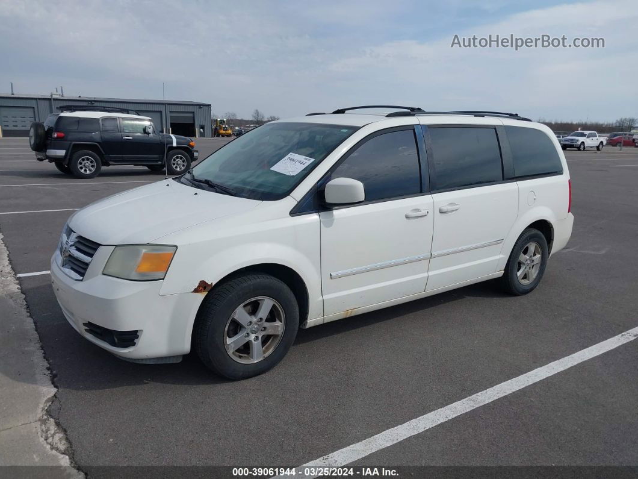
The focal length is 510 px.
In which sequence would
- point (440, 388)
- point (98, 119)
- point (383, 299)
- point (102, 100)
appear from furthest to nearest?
1. point (102, 100)
2. point (98, 119)
3. point (383, 299)
4. point (440, 388)

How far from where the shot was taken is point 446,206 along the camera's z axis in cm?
432

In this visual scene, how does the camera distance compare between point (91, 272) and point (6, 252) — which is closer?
point (91, 272)

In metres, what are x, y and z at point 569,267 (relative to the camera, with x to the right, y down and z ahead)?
(3.19, 0.36, 6.56)

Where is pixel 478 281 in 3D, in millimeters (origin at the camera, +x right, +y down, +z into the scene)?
(1518, 402, 4898)

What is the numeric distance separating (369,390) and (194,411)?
115 centimetres

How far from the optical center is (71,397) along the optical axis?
3250mm

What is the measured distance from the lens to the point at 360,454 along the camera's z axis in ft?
9.20

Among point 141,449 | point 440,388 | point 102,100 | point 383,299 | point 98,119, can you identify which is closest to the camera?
point 141,449

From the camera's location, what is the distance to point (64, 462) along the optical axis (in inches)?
105

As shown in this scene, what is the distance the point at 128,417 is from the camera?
3061 mm

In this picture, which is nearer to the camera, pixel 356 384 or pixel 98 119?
pixel 356 384

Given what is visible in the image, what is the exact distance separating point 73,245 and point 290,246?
4.90 feet

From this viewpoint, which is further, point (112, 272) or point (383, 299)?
point (383, 299)

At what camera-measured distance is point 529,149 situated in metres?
5.25

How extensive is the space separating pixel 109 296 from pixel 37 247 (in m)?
4.26

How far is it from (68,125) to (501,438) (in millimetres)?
14201

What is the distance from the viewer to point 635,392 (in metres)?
3.52

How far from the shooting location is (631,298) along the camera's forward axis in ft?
17.8

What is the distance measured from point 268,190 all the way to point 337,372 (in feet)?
4.59

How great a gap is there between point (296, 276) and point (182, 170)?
13.2 meters

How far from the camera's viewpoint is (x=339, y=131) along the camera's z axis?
4094 mm

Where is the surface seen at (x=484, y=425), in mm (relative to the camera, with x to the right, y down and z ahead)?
(997, 1118, 3088)
